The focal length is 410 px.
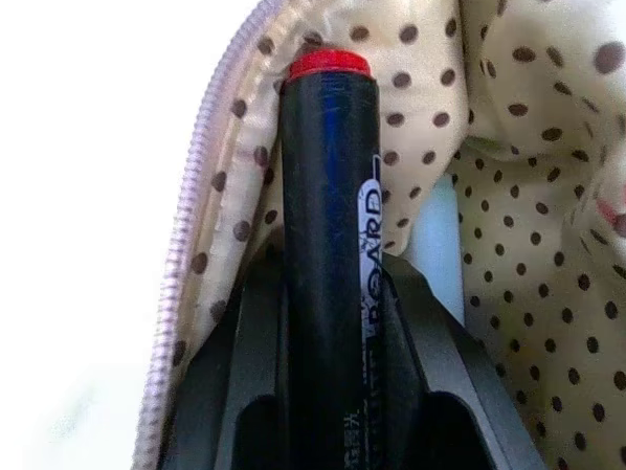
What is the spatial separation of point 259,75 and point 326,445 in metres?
0.070

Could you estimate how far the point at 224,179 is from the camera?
0.258 feet

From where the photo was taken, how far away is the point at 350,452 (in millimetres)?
75

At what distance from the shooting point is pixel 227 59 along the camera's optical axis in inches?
2.94

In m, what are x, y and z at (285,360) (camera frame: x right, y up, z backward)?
(-0.004, -0.019, -0.063)

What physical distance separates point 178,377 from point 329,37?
0.224ft

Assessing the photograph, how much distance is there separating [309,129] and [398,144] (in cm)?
3.1

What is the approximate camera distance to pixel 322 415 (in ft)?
0.245

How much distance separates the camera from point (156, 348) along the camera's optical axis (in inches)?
2.67

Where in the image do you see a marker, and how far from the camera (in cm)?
(327, 166), 7.5 cm

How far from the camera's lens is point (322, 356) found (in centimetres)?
7.4

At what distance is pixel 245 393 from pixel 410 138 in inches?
2.66

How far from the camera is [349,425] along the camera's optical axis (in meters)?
0.075

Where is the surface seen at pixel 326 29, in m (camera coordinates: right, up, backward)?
(0.003, 0.040, -0.079)

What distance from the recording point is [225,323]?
69 mm
